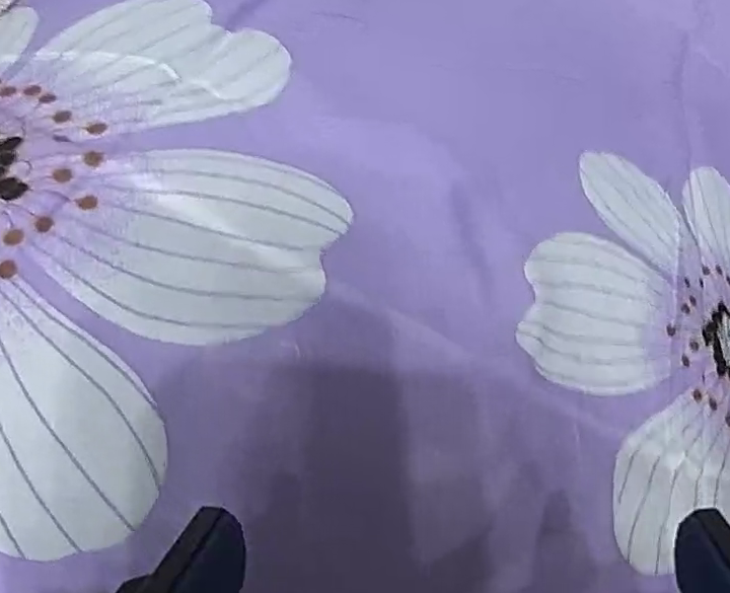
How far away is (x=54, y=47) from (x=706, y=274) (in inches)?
12.44

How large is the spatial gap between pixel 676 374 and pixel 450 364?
0.11 meters

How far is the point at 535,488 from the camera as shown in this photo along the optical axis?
18.6 centimetres

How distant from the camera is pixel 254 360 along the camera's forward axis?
17.4 centimetres

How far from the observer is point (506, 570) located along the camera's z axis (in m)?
0.17

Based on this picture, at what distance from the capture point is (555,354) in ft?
0.71

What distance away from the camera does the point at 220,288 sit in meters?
0.18

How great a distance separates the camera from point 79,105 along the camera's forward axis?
0.20 meters

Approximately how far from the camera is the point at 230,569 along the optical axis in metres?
0.11

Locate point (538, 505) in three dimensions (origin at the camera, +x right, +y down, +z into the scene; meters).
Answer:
(0.054, 0.066, 0.183)

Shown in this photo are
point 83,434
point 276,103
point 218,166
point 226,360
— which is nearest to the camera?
point 83,434

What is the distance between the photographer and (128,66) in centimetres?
21.2

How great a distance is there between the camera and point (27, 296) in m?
0.16

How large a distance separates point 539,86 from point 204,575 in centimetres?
29.4

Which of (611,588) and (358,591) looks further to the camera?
(611,588)

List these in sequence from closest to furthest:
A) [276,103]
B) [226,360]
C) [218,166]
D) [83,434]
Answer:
[83,434]
[226,360]
[218,166]
[276,103]

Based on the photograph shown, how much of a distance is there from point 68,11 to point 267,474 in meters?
0.21

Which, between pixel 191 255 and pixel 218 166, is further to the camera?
pixel 218 166

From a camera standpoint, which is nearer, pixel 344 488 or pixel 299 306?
pixel 344 488

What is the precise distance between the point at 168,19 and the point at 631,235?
22.9cm

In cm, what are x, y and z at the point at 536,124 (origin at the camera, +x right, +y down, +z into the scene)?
(8.2, -8.6, 29.1)

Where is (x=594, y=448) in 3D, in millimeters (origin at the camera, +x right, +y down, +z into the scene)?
(79, 53, 202)

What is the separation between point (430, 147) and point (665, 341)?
0.13 metres
